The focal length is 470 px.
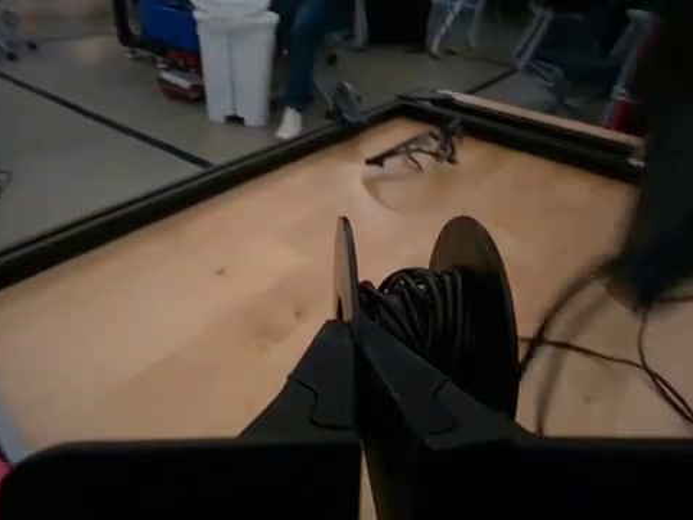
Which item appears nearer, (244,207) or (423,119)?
(244,207)

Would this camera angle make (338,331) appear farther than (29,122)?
No

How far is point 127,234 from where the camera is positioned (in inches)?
14.20

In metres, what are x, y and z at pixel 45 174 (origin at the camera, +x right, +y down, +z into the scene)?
(-1.386, -0.395, 2.052)

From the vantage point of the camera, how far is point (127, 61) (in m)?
3.71

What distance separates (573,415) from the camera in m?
0.26

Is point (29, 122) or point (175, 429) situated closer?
point (175, 429)

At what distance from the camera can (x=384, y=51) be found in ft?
13.47

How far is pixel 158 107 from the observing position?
2.89 m

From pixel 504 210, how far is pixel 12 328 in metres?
0.41

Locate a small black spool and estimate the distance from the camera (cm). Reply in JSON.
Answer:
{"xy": [436, 309], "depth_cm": 14.1}

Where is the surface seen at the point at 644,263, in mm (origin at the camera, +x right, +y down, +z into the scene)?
(60, 1, 97)

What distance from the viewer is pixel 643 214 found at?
4.29 inches

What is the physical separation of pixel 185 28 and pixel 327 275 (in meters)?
3.00

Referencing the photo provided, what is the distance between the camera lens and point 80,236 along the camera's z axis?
330 millimetres

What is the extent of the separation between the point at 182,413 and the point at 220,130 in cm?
264.2

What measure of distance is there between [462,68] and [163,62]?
2316 millimetres

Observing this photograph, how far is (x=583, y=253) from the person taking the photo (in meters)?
0.41
